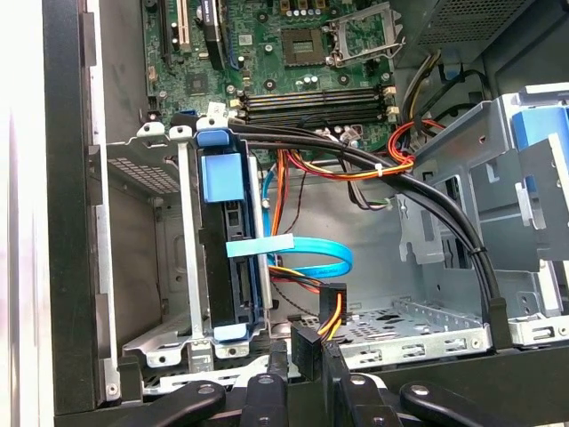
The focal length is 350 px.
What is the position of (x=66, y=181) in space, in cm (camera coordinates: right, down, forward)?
(-10.9, -1.8, 17.3)

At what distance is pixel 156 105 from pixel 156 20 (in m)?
0.09

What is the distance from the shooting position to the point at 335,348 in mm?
151

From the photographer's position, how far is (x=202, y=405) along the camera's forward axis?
0.10 m

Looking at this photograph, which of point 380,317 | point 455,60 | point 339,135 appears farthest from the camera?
point 455,60

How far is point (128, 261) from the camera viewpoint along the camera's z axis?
0.856 feet

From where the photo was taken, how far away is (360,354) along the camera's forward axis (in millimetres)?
174

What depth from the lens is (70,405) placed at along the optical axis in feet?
0.53

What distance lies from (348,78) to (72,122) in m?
0.26

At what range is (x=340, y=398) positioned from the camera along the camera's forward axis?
0.11 meters

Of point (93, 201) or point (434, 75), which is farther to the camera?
point (434, 75)

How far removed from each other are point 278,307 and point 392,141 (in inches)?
7.37

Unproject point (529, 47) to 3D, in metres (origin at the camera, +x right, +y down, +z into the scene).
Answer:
(0.220, -0.152, 0.312)

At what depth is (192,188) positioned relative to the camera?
0.20m

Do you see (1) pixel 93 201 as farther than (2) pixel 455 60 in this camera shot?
No

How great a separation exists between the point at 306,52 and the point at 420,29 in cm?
10.9

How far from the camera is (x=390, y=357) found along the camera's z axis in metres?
0.17
